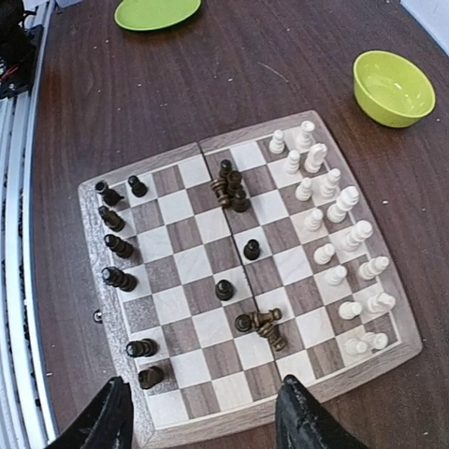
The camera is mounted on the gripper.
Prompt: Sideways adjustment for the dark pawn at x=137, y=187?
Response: 6.2 cm left

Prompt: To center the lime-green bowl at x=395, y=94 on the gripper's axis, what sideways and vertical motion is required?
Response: 26.5 cm right and 10.6 cm up

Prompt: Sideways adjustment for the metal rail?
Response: 23.0 cm left

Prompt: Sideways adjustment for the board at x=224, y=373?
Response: 2.2 cm right

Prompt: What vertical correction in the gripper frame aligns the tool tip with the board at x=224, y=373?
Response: 13.7 cm down

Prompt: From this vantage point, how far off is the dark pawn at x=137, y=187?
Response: 31.1 cm

